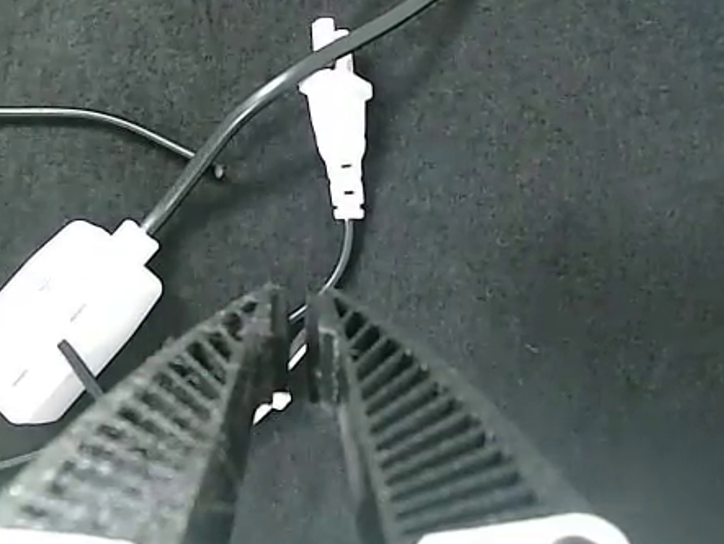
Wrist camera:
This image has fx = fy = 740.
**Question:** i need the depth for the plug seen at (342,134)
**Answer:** About 19.1 centimeters

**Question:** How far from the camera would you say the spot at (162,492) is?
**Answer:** About 9.1 centimeters

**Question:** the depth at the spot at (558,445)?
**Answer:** About 18.6 centimeters

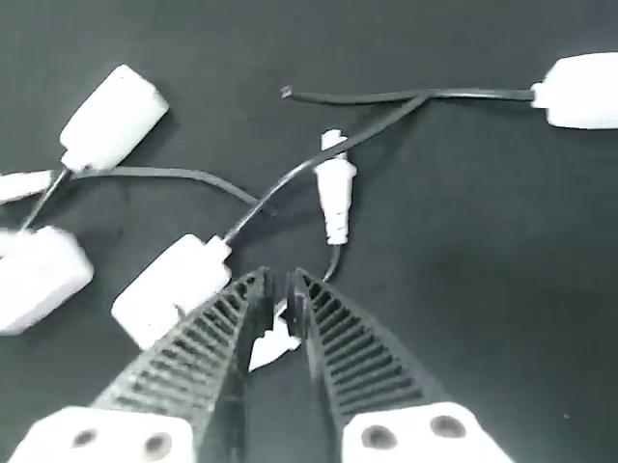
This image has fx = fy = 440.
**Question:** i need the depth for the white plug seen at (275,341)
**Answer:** About 20.1 centimeters

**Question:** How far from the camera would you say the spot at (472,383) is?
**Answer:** About 18.9 centimeters

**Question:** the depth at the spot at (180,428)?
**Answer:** About 7.5 centimeters

